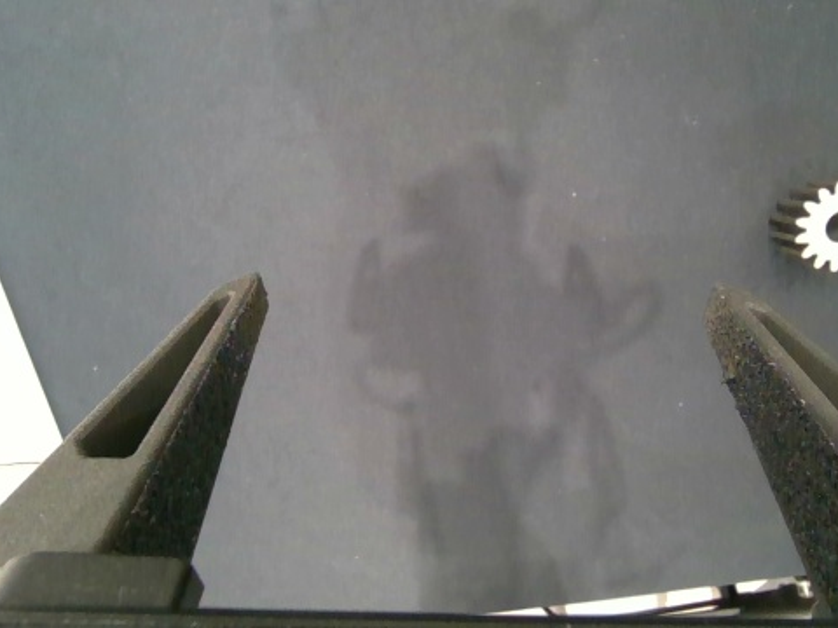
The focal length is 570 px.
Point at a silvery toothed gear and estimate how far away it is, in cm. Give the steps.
Pixel: (828, 224)
Endpoints: (823, 183), (834, 270)
Apparent size = √((834 - 823)² + (270 - 183)²) = 88 px
True size ≈ 4.2 cm
Depth = focal length · true size / apparent size = 570 · 4.2 / 88 = 27.2 cm
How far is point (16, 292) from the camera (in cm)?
31.6
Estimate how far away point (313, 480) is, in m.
0.341
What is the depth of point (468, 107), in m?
0.284
